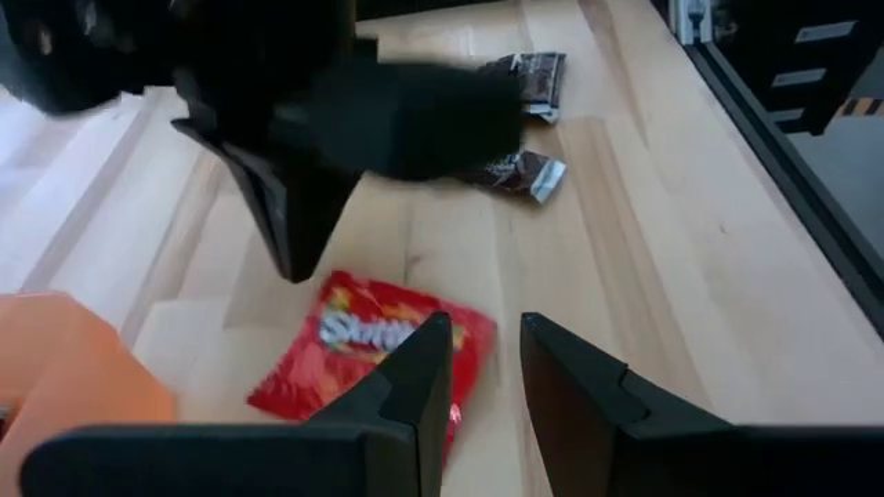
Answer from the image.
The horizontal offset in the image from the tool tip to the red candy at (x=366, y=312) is 4.6 centimeters left.
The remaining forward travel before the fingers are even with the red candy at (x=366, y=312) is 8.4 centimeters.
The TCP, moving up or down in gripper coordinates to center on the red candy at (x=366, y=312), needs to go 3.9 centimeters down.
